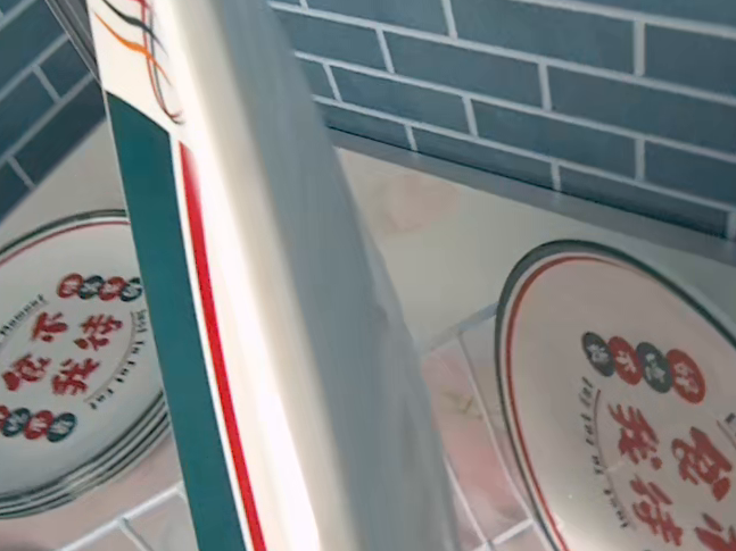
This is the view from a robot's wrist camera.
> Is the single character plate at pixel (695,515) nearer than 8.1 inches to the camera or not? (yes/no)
No.
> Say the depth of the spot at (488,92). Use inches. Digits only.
20.3
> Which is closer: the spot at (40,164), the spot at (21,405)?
spot at (21,405)
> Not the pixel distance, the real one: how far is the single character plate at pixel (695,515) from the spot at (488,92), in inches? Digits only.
12.4
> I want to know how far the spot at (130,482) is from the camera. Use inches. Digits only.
19.0
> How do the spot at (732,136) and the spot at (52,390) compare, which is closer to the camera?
spot at (732,136)
